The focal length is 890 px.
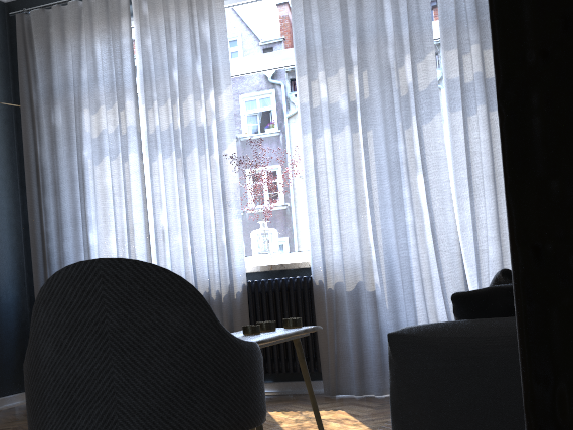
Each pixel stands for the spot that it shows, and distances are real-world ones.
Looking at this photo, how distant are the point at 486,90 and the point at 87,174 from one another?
2.68 metres

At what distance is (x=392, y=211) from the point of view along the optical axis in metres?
5.35

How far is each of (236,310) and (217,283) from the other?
22cm

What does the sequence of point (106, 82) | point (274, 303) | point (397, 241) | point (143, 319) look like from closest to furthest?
point (143, 319) → point (397, 241) → point (274, 303) → point (106, 82)

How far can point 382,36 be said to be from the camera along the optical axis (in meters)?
5.38

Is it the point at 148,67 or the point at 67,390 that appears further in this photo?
the point at 148,67

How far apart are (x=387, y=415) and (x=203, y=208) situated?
1.90 metres

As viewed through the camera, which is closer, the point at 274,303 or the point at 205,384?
the point at 205,384

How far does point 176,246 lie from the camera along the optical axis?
579 cm

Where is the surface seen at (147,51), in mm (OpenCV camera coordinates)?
(-925, -1082, 5925)

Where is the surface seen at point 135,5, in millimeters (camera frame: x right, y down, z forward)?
(-1014, -1401, 5989)

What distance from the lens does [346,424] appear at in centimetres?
436

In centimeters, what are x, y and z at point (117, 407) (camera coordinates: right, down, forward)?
(-40, 45, 206)

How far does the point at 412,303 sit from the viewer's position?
523 cm

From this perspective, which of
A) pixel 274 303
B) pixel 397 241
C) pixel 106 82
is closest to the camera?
pixel 397 241

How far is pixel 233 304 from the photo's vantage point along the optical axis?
5.62 m

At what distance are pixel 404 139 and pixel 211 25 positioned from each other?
147cm

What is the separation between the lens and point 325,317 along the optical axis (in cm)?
547

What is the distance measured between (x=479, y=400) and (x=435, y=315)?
10.7ft

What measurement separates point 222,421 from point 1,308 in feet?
14.3

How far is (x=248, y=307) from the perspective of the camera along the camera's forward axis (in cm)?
571

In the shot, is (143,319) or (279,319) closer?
(143,319)

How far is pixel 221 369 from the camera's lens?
215 cm
